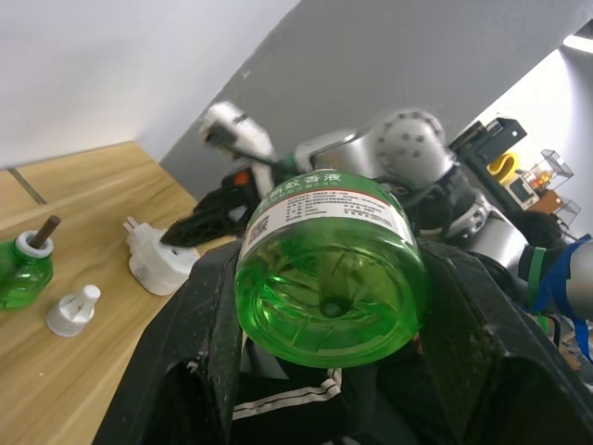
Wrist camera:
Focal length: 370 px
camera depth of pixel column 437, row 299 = 0.077 m.
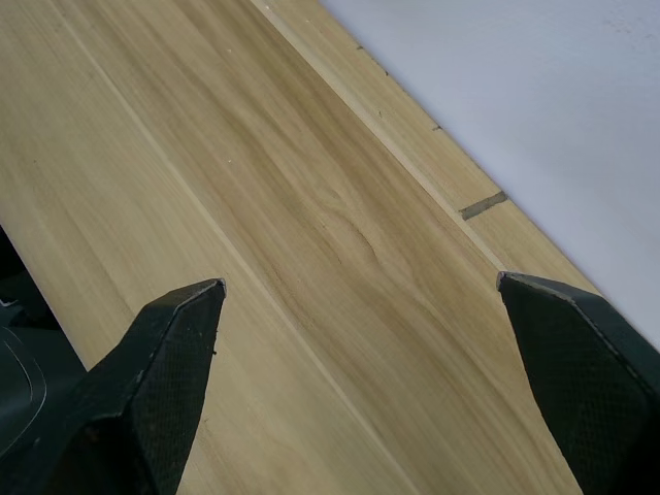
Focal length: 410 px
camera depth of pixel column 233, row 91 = 0.285 m.
